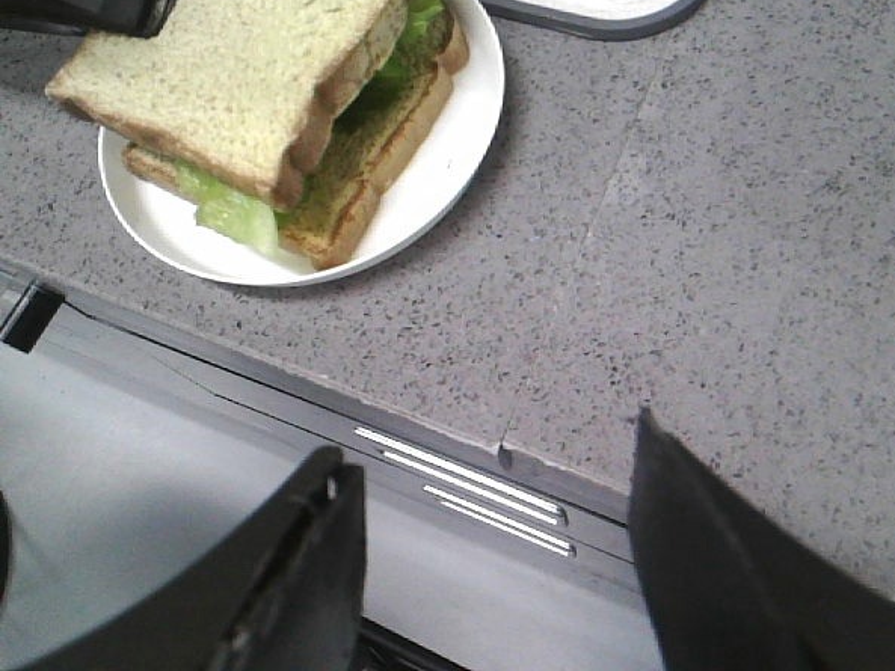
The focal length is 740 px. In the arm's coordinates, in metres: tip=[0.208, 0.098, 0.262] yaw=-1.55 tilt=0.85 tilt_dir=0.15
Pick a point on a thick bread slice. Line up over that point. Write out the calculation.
Thick bread slice: at (276, 33)
Where the gripper would land: (565, 594)
Gap right in the image ≈ -0.090 m
Gap up in the image ≈ 0.192 m
Image right, in the arm's axes = (cos(yaw), sin(yaw)) = (cos(-1.55), sin(-1.55)) = (0.021, -1.000)
Image up, in the arm's axes = (-sin(yaw), cos(yaw)) = (1.000, 0.021)
Move = gap right × image right + gap up × image up = -0.090 × (0.021, -1.000) + 0.192 × (1.000, 0.021) = (0.190, 0.094) m
New position = tip + move = (0.208, 0.098) + (0.190, 0.094) = (0.398, 0.192) m
Length of the move = √(0.190² + 0.094²) = 0.212 m
Lined up before the move (within 0.02 m)? 0.212 ≥ 0.02, so no
